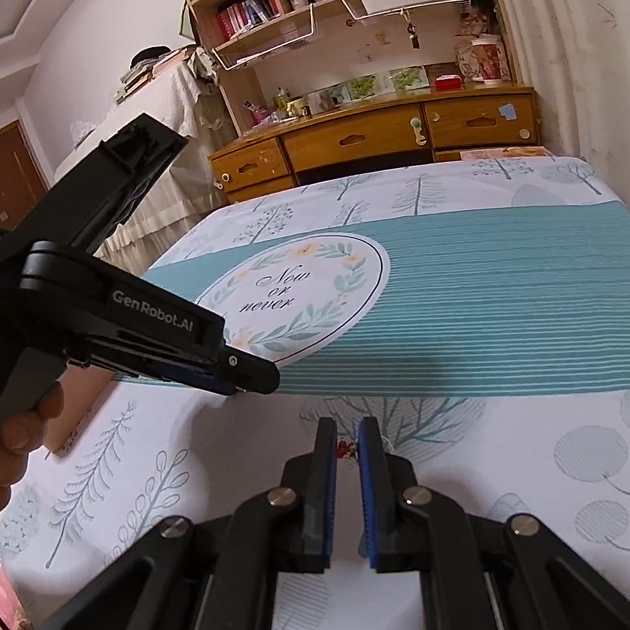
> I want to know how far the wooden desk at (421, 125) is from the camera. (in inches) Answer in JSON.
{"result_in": 35.9}
